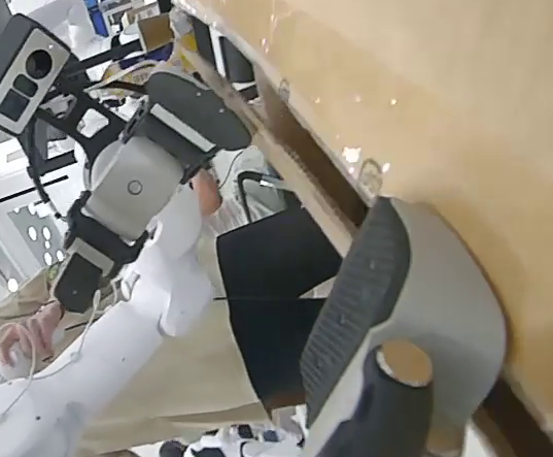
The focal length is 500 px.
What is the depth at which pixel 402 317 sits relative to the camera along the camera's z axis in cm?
8.5

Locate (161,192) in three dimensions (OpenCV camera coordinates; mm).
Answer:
(-63, -18, 277)

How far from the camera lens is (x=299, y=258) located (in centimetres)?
91.1

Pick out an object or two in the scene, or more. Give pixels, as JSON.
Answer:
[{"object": "box", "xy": [521, 0]}]

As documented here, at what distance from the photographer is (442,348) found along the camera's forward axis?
3.35 inches

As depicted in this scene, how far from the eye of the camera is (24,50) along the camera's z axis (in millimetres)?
249

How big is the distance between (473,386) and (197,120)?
0.195 m

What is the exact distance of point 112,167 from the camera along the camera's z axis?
10.66 inches

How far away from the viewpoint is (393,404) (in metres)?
0.076

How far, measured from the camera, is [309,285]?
930 millimetres

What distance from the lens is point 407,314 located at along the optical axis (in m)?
0.085

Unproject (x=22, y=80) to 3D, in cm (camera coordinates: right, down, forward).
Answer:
(-14.4, -8.3, 25.8)
